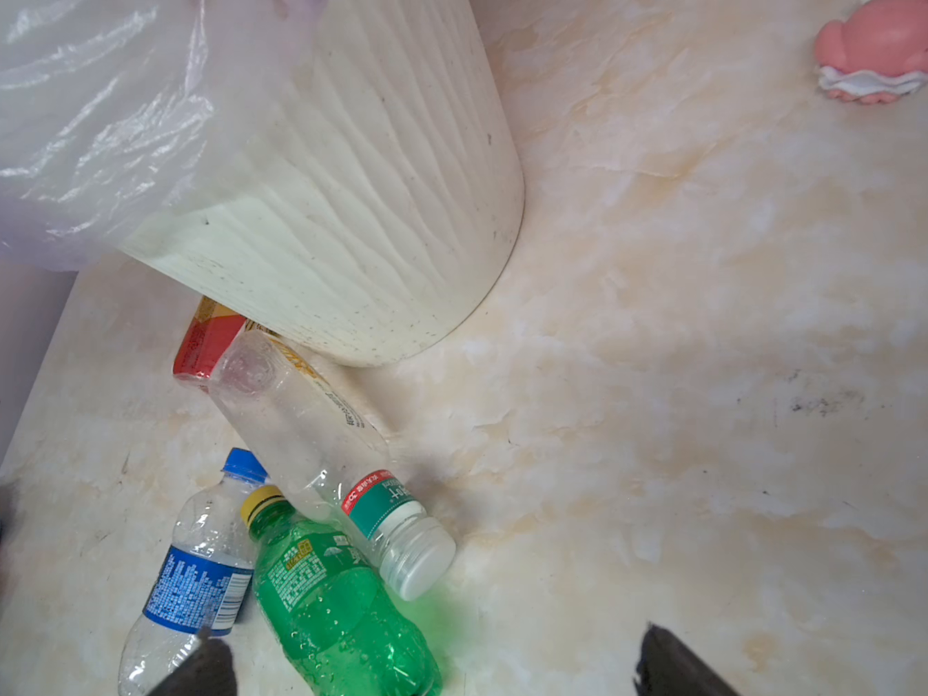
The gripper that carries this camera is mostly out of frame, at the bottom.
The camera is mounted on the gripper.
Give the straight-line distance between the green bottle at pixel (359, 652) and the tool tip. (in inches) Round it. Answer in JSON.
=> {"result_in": 6}
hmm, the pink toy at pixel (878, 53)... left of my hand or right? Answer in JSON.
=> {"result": "right"}
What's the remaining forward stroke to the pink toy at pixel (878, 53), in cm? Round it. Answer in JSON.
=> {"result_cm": 21}
